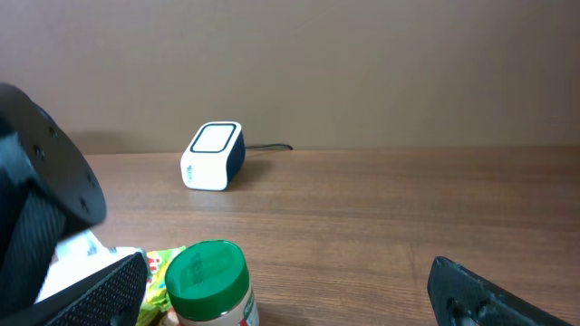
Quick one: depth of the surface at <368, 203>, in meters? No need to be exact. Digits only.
0.44
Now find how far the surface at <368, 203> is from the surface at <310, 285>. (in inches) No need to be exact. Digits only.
7
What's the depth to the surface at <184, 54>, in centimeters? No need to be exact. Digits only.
60
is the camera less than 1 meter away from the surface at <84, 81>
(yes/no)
Yes.
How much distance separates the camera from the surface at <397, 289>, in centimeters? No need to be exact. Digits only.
30
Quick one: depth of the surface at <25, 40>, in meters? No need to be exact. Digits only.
0.64
